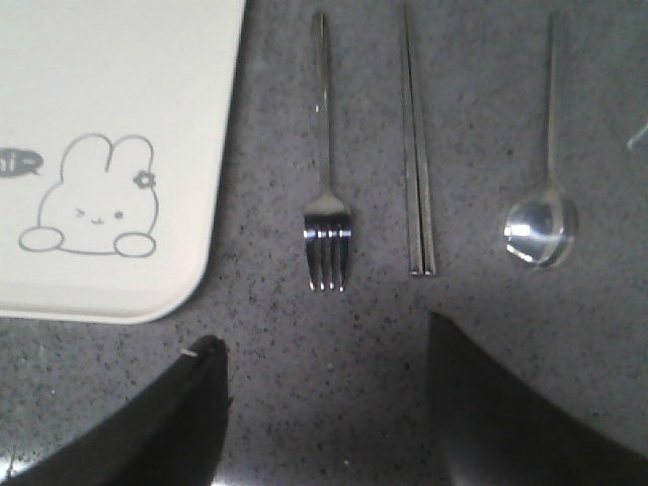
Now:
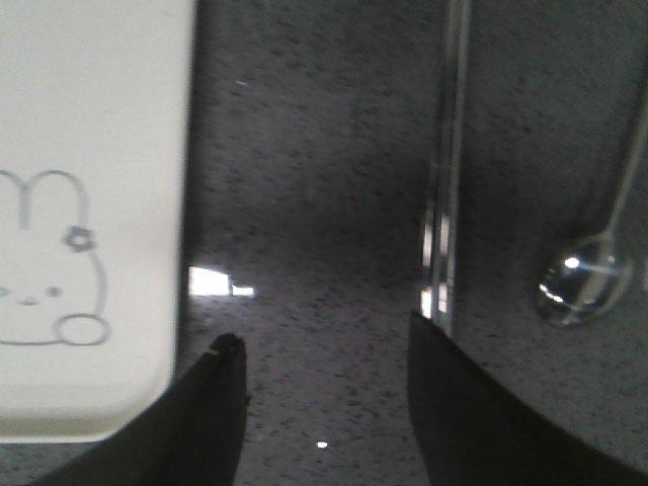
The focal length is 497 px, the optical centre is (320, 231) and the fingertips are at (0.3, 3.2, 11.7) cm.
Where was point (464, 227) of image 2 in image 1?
[436, 187]
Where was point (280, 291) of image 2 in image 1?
[293, 227]
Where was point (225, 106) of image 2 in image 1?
[256, 105]
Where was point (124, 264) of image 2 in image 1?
[174, 199]
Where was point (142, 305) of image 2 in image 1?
[184, 229]
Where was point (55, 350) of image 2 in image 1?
[111, 259]
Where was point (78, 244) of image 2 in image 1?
[143, 183]
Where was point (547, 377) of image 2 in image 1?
[530, 314]
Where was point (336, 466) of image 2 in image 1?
[343, 389]
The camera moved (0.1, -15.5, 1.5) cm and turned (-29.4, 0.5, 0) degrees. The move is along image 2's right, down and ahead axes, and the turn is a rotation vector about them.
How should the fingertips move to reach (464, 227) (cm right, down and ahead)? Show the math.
Same point in image 1: (436, 187)
Lens distortion: small
Without the rotation = (436, 187) rotated by (29.4, -0.5, 0) degrees = (455, -110)
Parallax in y = -110 - 227 = -337 px
Pixels from centre = -110 - 231 = -341 px
Depth = (focal length × move down - pixels from centre × move ahead) / parallax = (497 × (-15.5) - (-341) × 1.5) / (-337) = (-7703.5 - (-511.5)) / (-337) = -7192 / (-337) = 21.3 cm
Right of the camera = (x - centre x) × depth / focal length = (464 - 320) × 21.3 / 497 = 6.2 cm
Down from the camera = (y - centre y) × depth / focal length = (227 - 231) × 21.3 / 497 = -0.2 cm
From the fingertips = (right, down, depth) - fingertips = (6.2, -0.2, 21.3) - (0.3, 3.2, 11.7) = (5.9, -3.4, 9.6) cm
Between the fingers? no
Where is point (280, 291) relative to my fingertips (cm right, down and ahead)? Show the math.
Same point in image 1: (293, 227)
Lens distortion: small
Without the rotation = (293, 227) rotated by (29.4, -0.5, 0) degrees = (284, -54)
Parallax in y = -54 - 291 = -345 px
Pixels from centre = -54 - 231 = -285 px
Depth = (focal length × move down - pixels from centre × move ahead) / parallax = (497 × (-15.5) - (-285) × 1.5) / (-345) = (-7703.5 - (-427.5)) / (-345) = -7276 / (-345) = 21.1 cm
Right of the camera = (x - centre x) × depth / focal length = (280 - 320) × 21.1 / 497 = -1.7 cm
Down from the camera = (y - centre y) × depth / focal length = (291 - 231) × 21.1 / 497 = 2.5 cm
From the fingertips = (right, down, depth) - fingertips = (-1.7, 2.5, 21.1) - (0.3, 3.2, 11.7) = (-2.0, -0.7, 9.4) cm
Between the fingers? no
